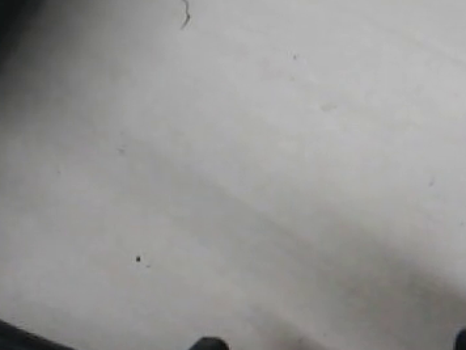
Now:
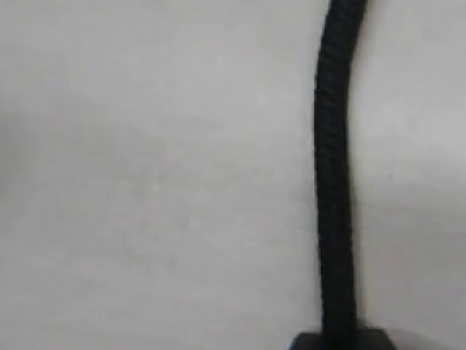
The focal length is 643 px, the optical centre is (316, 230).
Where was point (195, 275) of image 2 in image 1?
out of view
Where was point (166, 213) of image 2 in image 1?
out of view
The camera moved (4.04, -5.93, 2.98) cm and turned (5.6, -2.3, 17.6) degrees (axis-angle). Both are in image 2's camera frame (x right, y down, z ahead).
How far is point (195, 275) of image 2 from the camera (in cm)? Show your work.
Same point in image 1: out of view, so can't triangulate
Estimated depth ≈ 12.7 cm
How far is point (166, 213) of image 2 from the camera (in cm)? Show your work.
Same point in image 1: out of view, so can't triangulate
Estimated depth ≈ 12.8 cm
